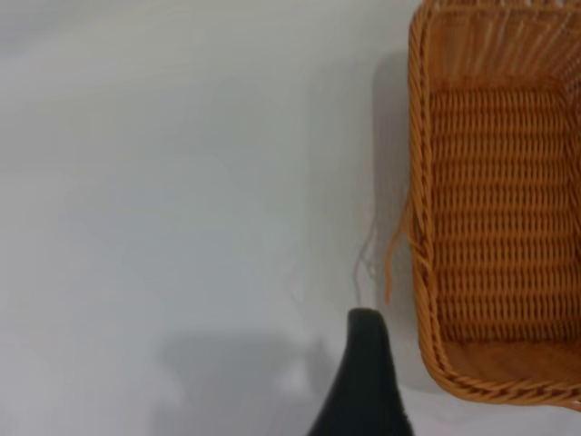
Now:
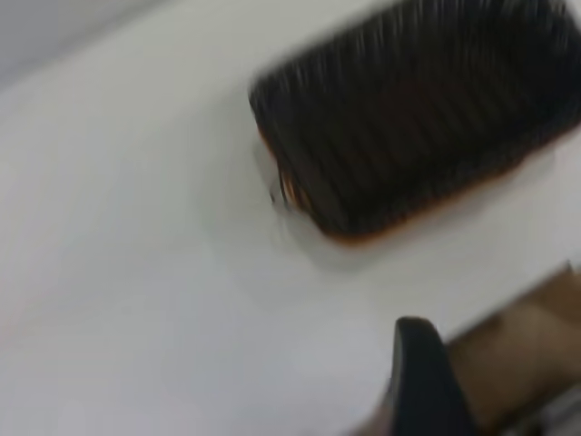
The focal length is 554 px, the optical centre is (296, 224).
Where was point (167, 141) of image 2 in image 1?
[291, 141]
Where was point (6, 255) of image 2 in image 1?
[44, 210]
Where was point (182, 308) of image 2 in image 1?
[236, 369]
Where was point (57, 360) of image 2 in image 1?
[60, 374]
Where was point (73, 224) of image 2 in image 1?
[139, 203]
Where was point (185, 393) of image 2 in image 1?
out of view
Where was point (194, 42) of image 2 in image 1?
[368, 25]
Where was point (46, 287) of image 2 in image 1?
[79, 272]
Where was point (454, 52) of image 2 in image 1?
out of view
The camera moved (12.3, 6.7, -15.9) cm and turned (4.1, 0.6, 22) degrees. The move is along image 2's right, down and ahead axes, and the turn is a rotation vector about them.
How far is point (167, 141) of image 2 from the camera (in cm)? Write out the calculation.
In image 1: (291, 141)
Lens distortion: small
With the camera's turn undone = (291, 141) rotated by (-4.1, -0.6, -22) degrees = (262, 189)
Parallax in x = 262 - 167 = 95 px
Pixels from centre = 262 - 296 = -34 px
Depth = (focal length * move right - pixels from centre * move ahead) / parallax = (554 * 12.3 - (-34) * (-15.9)) / 95 = (6814.2 - 540.6) / 95 = 6273.6 / 95 = 66.0 cm
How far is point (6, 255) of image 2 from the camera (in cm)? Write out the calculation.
In image 1: (44, 210)
Lens distortion: small
With the camera's turn undone = (44, 210) rotated by (-4.1, -0.6, -22) degrees = (56, 346)
Parallax in y = 346 - 255 = 91 px
Pixels from centre = 346 - 224 = 122 px
Depth = (focal length * move down - pixels from centre * move ahead) / parallax = (554 * 6.7 - 122 * (-15.9)) / 91 = (3711.8 - (-1939.8)) / 91 = 5651.6 / 91 = 62.1 cm
